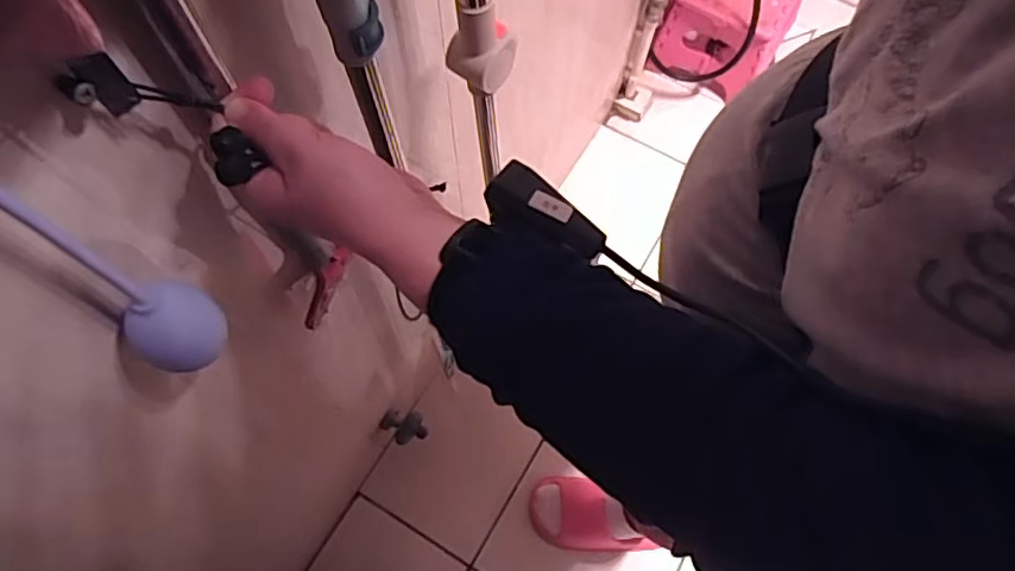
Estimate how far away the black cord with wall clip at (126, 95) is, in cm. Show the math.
Edge pixels: (71, 59), (265, 168)
Real span: about 10.7 cm
Span in pixels = sqrt((265 - 71)^2 + (168 - 59)^2) = 223 px
Focal length: about 670 px
Distance from the camera = focal length * real span / span in pixels = 670 * 10.7 / 223 = 32.1 cm
